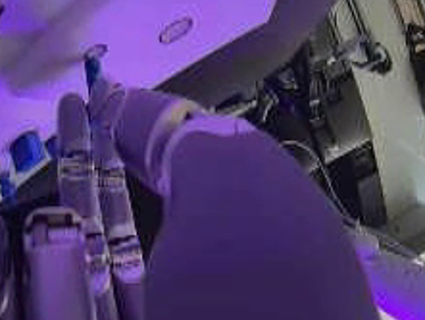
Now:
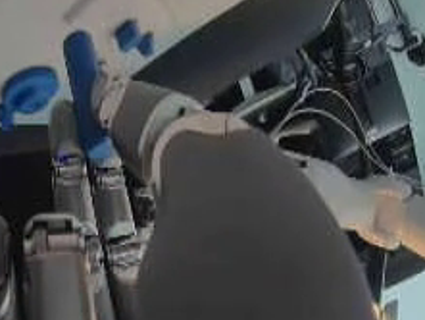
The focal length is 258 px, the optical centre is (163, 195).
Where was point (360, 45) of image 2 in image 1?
[323, 62]
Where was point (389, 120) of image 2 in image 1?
[350, 136]
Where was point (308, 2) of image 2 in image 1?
[272, 47]
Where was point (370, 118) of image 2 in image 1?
[331, 136]
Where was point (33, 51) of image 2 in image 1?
out of view
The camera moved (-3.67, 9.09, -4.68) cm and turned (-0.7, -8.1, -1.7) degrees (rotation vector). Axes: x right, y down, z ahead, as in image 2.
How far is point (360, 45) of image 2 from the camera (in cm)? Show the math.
Match in image 1: (323, 62)
Lens distortion: too large to triangulate
Depth by eye ≈ 101.7 cm
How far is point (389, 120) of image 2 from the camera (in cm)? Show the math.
Match in image 1: (350, 136)
Lens distortion: too large to triangulate
Depth by eye ≈ 109.8 cm
